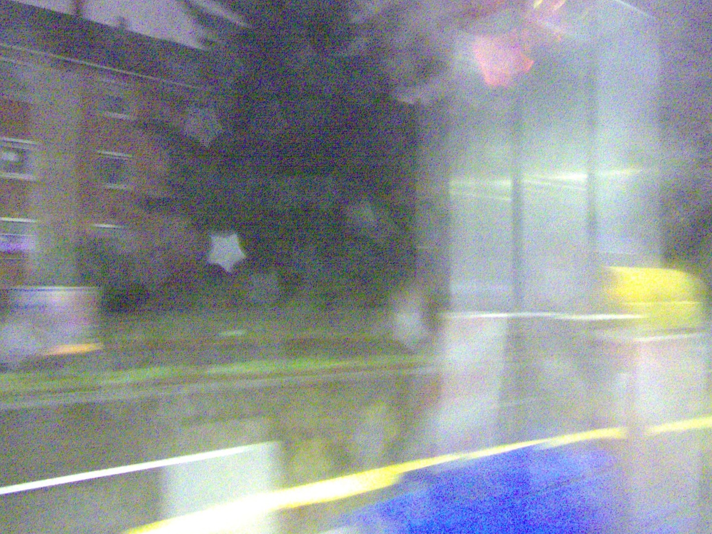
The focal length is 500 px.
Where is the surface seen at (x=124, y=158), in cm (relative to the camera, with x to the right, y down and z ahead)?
(-933, -420, 1967)

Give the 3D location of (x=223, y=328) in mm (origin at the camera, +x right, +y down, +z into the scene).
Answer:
(-2935, 1309, 10926)

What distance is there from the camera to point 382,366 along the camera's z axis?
826cm

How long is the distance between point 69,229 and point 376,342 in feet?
45.2

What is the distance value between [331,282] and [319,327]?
6.05 feet

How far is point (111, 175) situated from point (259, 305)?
14813 millimetres

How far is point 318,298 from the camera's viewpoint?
1314cm

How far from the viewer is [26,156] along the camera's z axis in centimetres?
1770

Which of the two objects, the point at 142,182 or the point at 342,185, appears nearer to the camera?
the point at 342,185

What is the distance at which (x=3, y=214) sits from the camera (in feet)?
56.4

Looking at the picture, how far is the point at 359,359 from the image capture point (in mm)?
8493

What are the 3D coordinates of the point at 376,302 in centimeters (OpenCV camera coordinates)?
(52, 92, 1345)

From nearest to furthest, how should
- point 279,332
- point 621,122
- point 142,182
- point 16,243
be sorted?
point 621,122
point 279,332
point 16,243
point 142,182

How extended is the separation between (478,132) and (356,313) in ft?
30.8

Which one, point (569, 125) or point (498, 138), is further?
point (498, 138)

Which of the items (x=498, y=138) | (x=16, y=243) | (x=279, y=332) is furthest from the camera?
(x=16, y=243)

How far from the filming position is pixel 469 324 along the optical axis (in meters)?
3.51

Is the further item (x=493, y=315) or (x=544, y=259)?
(x=493, y=315)

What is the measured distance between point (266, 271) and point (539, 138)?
13188 mm

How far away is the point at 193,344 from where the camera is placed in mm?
9775

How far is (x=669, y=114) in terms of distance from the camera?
2.34 meters

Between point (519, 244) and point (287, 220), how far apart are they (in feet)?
35.7

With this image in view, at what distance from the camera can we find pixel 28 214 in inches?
694
